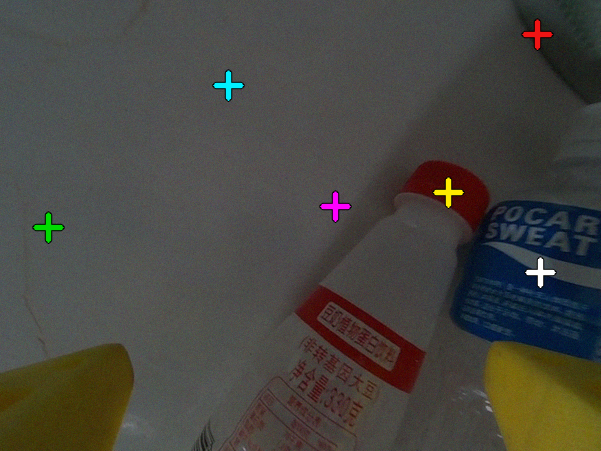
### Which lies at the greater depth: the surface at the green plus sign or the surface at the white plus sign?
surface at the green plus sign

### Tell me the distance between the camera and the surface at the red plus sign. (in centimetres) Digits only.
15.6

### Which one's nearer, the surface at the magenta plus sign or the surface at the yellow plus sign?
surface at the yellow plus sign

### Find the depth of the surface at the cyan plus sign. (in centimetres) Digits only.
14.7

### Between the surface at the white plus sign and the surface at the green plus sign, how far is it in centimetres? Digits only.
17.0

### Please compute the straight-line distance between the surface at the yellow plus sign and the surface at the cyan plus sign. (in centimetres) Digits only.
9.4

